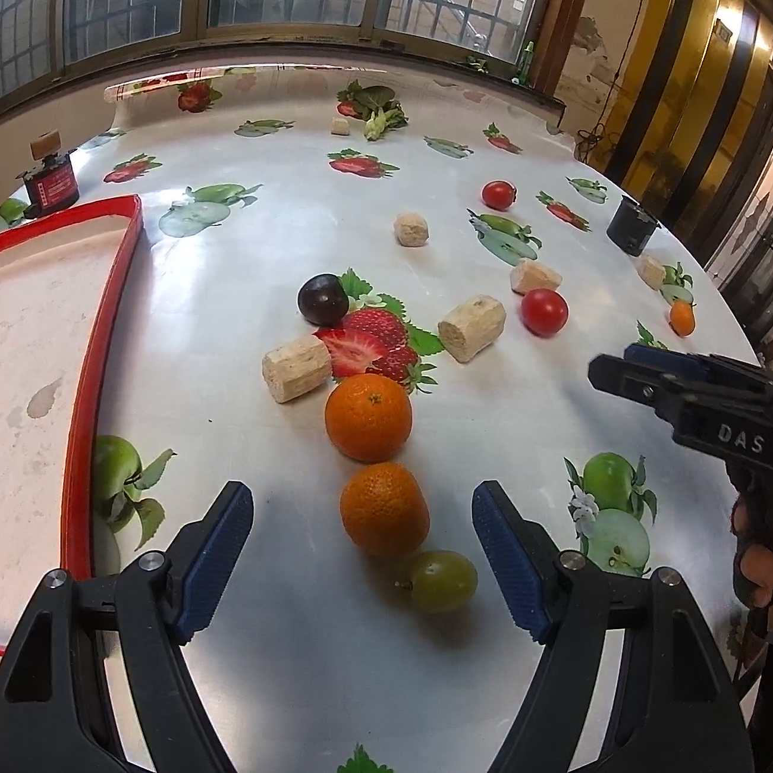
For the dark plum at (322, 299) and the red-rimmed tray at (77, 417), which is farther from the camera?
dark plum
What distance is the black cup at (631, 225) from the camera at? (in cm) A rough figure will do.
33
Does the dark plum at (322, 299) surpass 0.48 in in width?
yes
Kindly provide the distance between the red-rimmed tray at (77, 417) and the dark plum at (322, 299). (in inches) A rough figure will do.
5
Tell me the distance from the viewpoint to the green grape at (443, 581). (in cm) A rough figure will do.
11
